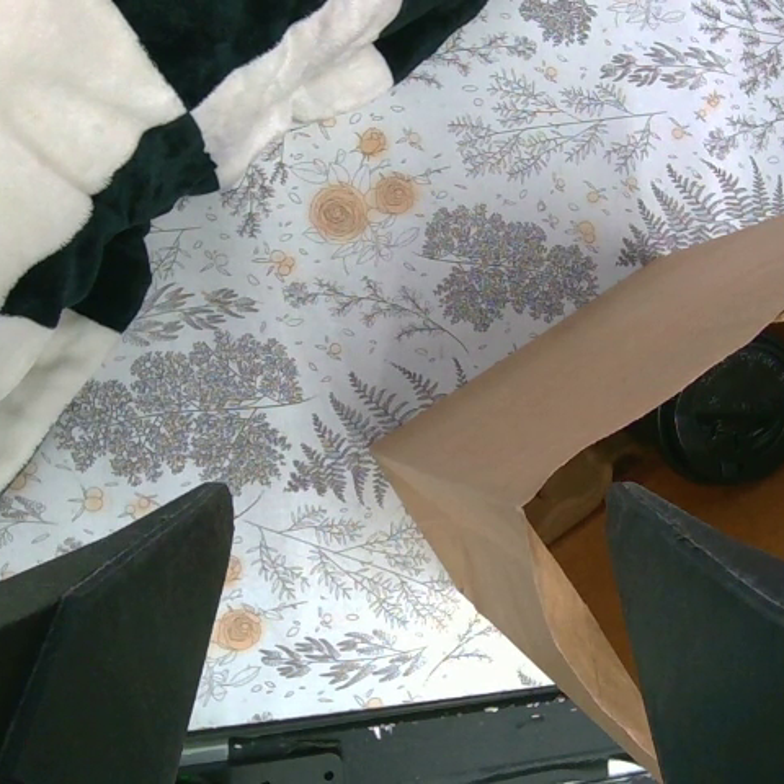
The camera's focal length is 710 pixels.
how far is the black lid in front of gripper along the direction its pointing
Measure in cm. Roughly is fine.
The approach-axis offset between the TCP and the black lid is 15 cm.
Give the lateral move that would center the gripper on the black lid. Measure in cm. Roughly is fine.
Laterally, the black lid lies away from the gripper tips by 16 cm to the right.
